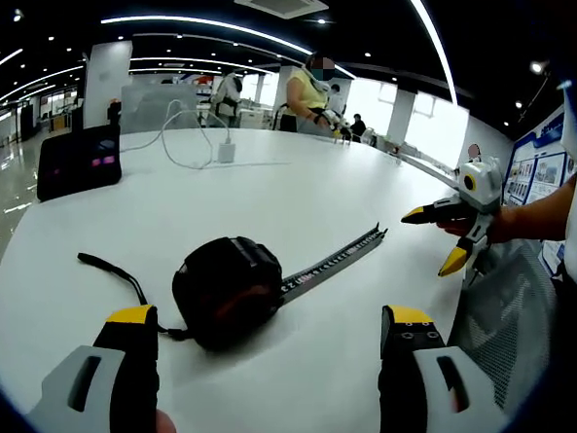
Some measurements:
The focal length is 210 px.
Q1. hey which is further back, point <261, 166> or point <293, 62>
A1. The farther one is point <293, 62>.

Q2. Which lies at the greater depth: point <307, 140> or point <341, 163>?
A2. I'd go with point <307, 140>.

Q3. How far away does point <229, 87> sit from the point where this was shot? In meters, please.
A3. I'd say 2.36 m.

